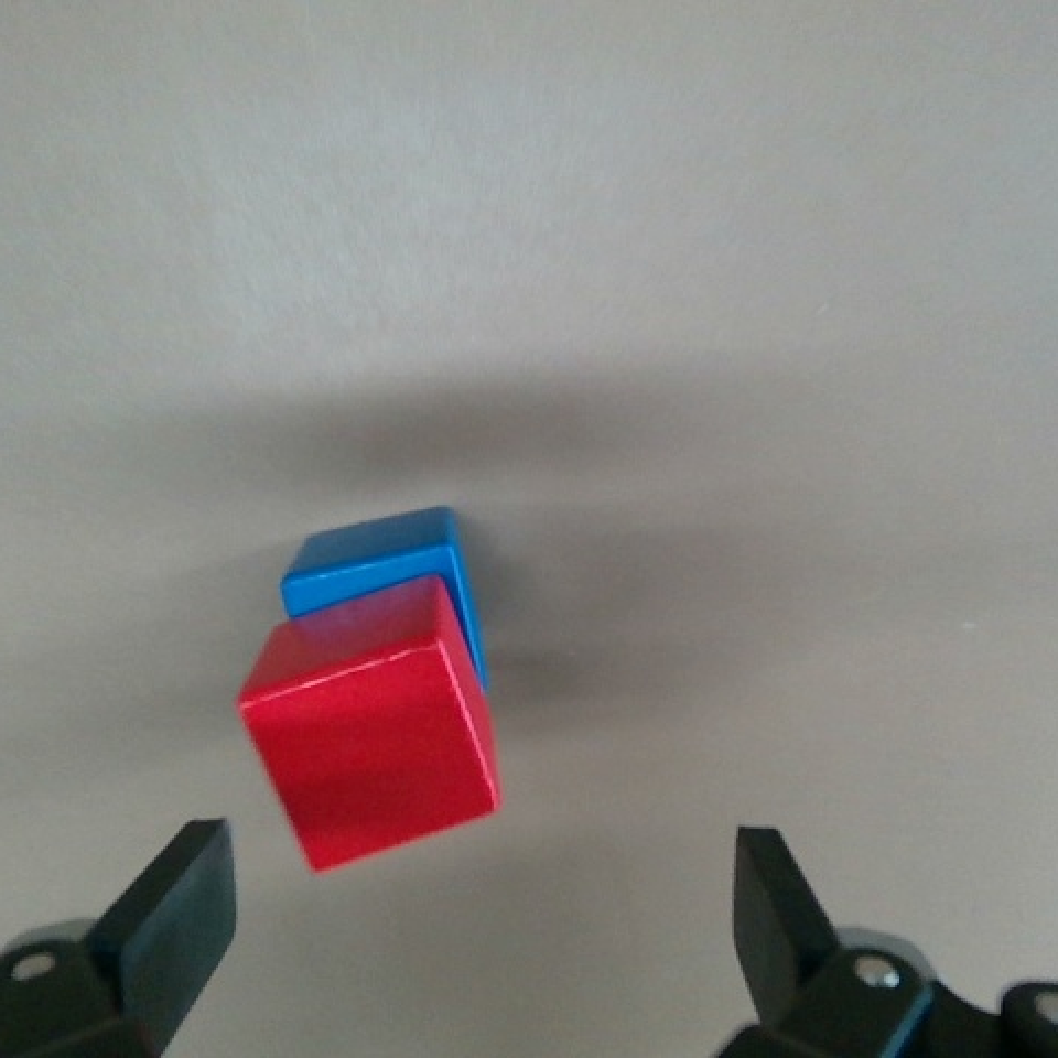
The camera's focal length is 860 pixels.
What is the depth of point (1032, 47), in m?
0.269
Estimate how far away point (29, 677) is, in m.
0.279
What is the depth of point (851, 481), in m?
0.298
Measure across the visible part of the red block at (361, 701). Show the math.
Physical span ≈ 6.2 cm
Endpoints: (329, 609), (408, 838)
Span in pixels = √((408 − 329)² + (838 − 609)²) = 242 px
